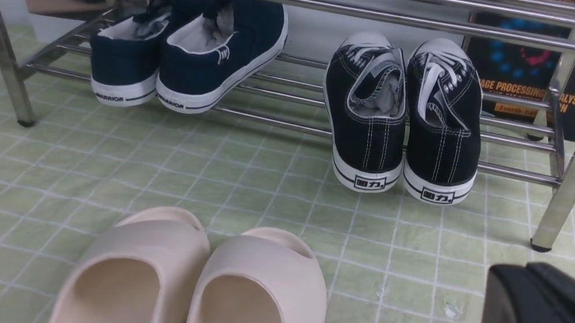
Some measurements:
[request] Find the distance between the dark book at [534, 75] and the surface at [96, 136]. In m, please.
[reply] 0.566 meters
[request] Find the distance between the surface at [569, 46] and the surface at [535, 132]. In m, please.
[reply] 0.194 meters
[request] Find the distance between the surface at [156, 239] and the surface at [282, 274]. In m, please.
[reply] 0.112 meters
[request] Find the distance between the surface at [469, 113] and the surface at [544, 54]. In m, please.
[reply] 0.239 meters
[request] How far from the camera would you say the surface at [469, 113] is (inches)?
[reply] 19.3 inches
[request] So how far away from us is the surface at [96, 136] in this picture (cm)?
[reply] 66.9 centimeters
